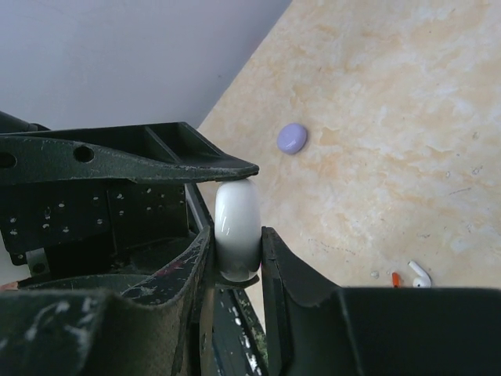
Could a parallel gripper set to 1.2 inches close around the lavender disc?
No.
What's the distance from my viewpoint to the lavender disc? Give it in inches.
18.2 inches.
